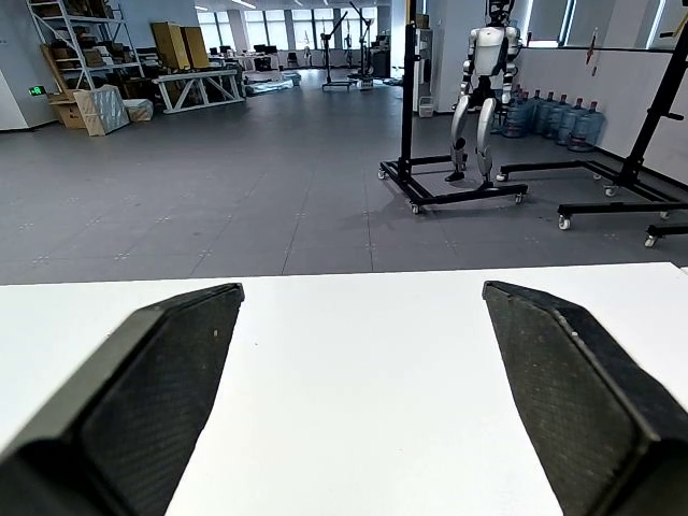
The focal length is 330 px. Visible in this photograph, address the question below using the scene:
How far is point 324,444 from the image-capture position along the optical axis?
259 millimetres

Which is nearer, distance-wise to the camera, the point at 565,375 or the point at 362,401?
the point at 565,375

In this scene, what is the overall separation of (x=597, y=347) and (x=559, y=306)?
12mm

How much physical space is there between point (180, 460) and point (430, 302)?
0.347m

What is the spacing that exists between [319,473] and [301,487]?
1.5 centimetres

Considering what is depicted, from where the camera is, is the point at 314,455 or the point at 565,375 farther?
the point at 314,455

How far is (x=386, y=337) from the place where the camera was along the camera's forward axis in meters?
0.348

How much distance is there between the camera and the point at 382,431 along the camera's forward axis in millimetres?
265

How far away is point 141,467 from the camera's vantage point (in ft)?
0.190

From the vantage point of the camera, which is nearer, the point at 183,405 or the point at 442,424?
the point at 183,405

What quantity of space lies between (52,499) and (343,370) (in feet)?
0.914

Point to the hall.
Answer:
[301,162]

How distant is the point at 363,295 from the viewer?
0.408 meters

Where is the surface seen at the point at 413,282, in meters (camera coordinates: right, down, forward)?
(0.076, 0.010, 0.425)

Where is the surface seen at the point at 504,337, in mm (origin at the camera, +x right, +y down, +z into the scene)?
(41, 17, 90)

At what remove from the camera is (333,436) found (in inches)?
10.35

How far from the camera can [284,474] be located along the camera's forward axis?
0.242 m

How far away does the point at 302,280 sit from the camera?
0.440 meters
